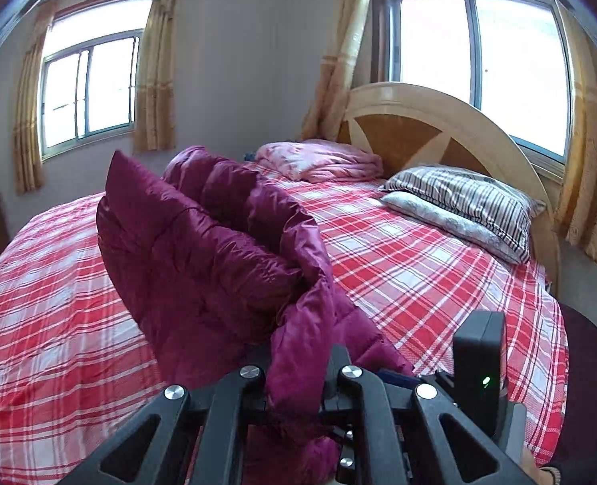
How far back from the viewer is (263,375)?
7.8 centimetres

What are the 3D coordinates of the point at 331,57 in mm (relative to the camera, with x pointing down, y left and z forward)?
(-1179, -206, 1242)

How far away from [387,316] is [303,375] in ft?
1.11

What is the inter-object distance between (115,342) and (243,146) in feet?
7.41

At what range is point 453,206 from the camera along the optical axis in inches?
28.13

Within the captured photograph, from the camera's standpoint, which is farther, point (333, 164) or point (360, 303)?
point (333, 164)

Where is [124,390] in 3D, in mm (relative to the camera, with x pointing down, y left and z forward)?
(183, 224, 215)

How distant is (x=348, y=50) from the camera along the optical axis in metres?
1.19

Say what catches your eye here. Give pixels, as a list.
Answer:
- jacket (199,265)

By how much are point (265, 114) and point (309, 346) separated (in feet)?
8.29

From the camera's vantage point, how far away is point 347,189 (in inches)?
39.42

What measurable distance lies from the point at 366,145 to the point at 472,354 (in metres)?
1.48

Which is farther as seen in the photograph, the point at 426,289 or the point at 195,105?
the point at 195,105

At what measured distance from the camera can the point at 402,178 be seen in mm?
888

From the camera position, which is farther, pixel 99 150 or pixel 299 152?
pixel 99 150

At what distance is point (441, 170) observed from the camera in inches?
33.03

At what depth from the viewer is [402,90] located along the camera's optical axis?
1.05 m

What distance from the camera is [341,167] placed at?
3.772ft
